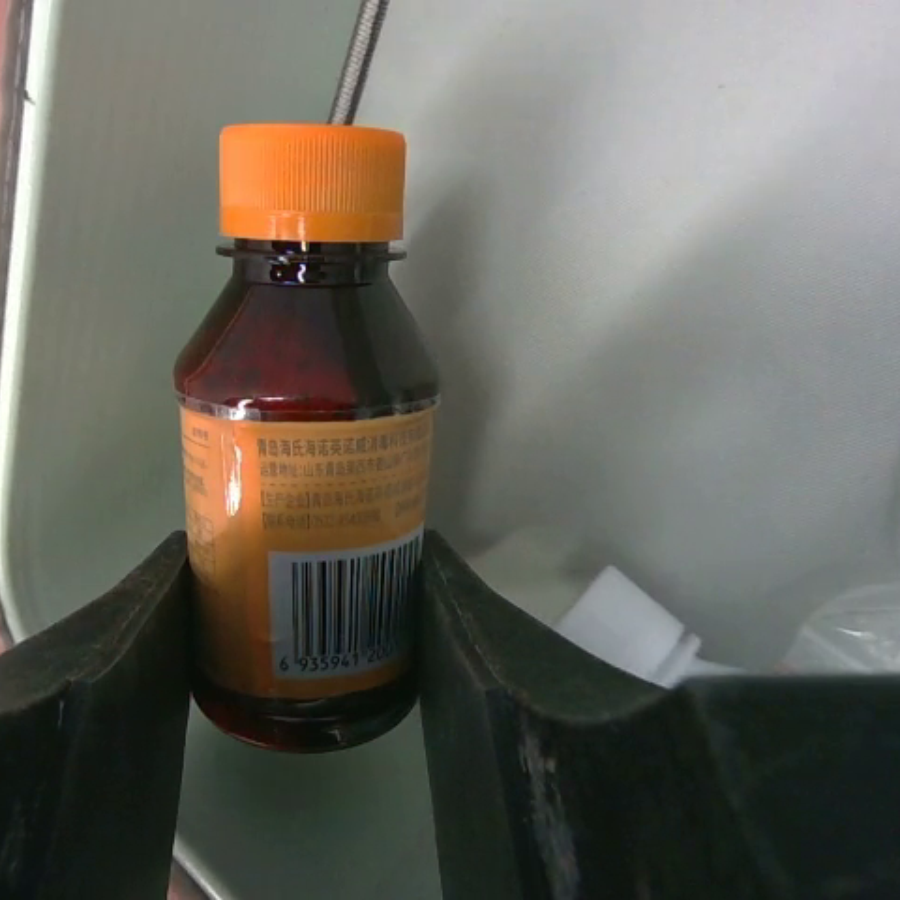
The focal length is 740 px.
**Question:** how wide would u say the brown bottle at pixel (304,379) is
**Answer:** About 39mm.

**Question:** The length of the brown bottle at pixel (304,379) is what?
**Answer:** It's 94mm long.

